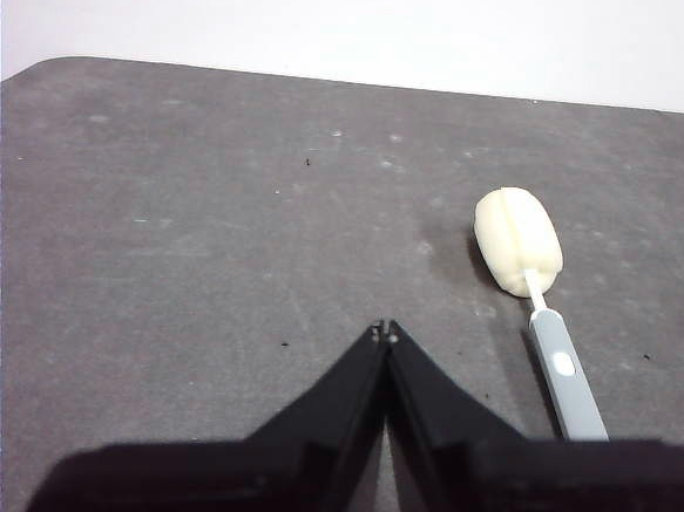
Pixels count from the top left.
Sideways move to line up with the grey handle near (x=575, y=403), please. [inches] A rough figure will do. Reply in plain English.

Taken left-right from the claw, the grey handle near (x=575, y=403) is located 4 in right.

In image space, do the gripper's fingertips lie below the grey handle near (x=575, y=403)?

No.

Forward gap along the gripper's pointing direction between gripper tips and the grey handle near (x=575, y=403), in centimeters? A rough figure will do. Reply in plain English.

The remaining forward travel before the fingers are even with the grey handle near (x=575, y=403) is 10 cm.

